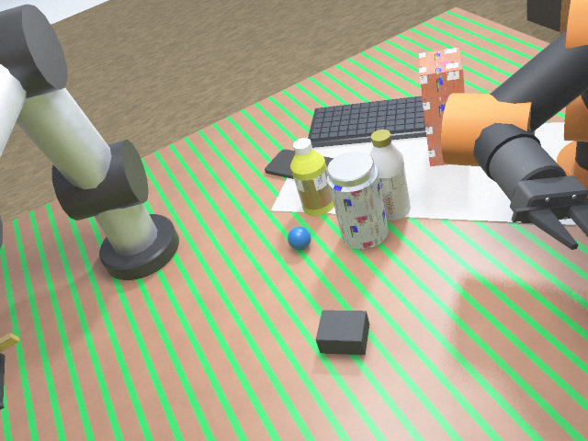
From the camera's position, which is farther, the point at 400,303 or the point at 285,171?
the point at 285,171

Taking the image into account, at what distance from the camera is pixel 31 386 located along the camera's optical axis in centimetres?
94.2

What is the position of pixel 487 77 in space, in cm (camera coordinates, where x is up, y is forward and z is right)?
(30.1, 127.5, 40.7)

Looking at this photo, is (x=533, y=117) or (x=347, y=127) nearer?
(x=533, y=117)

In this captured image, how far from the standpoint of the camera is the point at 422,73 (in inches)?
38.67

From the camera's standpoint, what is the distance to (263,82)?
3.254 metres

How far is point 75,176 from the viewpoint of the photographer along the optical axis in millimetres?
925

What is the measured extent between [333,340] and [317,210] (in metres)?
0.298

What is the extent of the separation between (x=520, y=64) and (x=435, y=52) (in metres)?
0.359

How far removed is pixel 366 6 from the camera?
3.648 metres

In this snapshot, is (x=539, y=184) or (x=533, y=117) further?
(x=533, y=117)

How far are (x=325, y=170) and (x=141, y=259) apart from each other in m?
0.353

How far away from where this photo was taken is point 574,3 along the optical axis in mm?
742

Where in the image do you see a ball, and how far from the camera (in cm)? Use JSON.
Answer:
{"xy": [299, 238], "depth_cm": 99.7}

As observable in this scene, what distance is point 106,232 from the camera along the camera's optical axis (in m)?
1.040

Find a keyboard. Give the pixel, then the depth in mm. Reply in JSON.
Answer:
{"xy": [367, 121], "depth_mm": 1231}

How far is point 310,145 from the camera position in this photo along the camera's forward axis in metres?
1.002

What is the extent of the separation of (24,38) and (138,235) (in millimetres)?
413

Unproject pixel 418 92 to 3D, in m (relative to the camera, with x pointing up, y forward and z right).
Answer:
(0.274, 1.296, 0.267)
